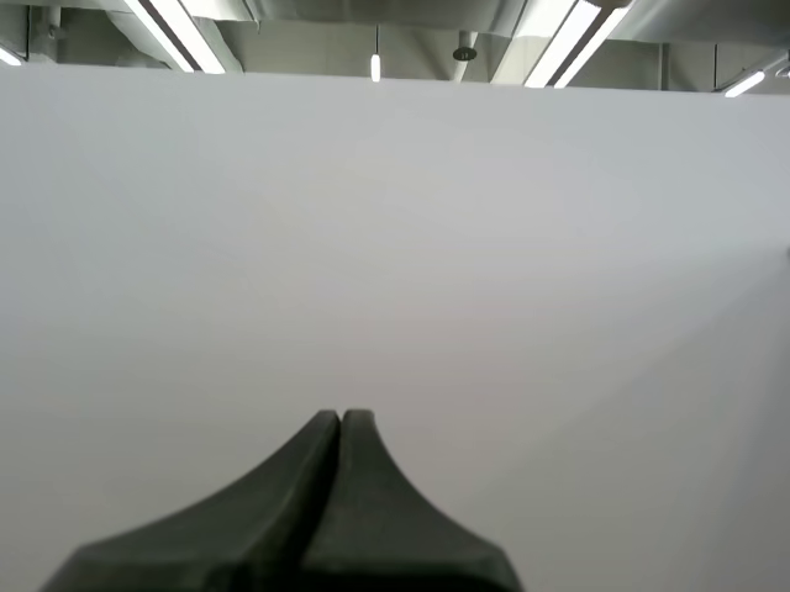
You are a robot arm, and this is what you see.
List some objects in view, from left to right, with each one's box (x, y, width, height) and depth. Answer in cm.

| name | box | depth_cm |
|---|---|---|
| white pendant light | [370, 25, 11, 58] | 277.7 |
| white ceiling pipe | [452, 32, 26, 51] | 238.7 |
| white pendant light | [525, 0, 105, 88] | 190.3 |
| white linear ceiling light | [525, 0, 76, 88] | 213.7 |

